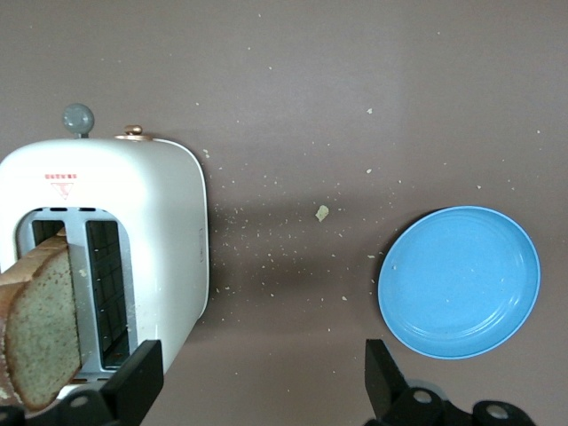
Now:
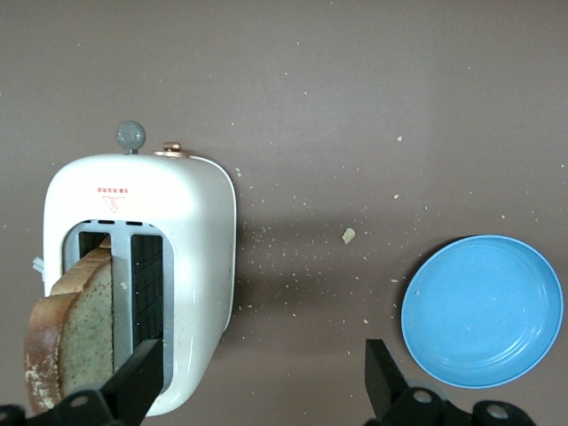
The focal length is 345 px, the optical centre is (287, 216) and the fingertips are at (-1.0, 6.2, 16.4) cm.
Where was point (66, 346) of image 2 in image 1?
[15, 335]
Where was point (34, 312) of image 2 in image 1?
out of view
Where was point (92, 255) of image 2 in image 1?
[47, 243]
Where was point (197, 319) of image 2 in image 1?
[161, 303]
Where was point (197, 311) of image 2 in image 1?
[160, 295]
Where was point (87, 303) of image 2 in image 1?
[39, 292]
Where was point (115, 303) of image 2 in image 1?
[76, 290]
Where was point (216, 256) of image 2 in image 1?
[180, 240]
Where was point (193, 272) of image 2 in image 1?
[152, 256]
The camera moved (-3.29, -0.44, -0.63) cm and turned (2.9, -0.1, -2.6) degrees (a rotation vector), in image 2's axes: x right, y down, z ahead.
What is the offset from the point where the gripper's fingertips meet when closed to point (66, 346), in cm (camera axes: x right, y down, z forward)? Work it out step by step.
In image 1: (15, 335)
Lens distortion: small
Without the rotation = (15, 335) rotated by (-2.9, 0.1, 2.6) degrees = (5, 342)
Shift in x = 5 - 66 = -61 px
Pixels from centre = 5 - 287 = -282 px
Depth = (focal length * move right - pixels from centre * move ahead) / shift = (345 * (-3.29) - (-282) * (-0.63)) / (-61) = (-1135.05 - 177.66) / (-61) = -1312.71 / (-61) = 21.5 cm
Right of the camera ≈ -13.9 cm
Down from the camera ≈ 8.2 cm
Offset = (right, down, depth) - fingertips = (-13.9, 8.2, 21.5) - (-1.0, 6.2, 16.4) = (-12.9, 2.0, 5.1) cm
Between the fingers? no
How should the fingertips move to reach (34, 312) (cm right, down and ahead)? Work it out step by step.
In image 1: out of view, so can't triangulate
Depth by eye ≈ 20.8 cm
Right of the camera ≈ -15.4 cm
Down from the camera ≈ 5.9 cm
Offset = (right, down, depth) - fingertips = (-15.4, 5.9, 20.8) - (-1.0, 6.2, 16.4) = (-14.4, -0.3, 4.4) cm
Between the fingers? no
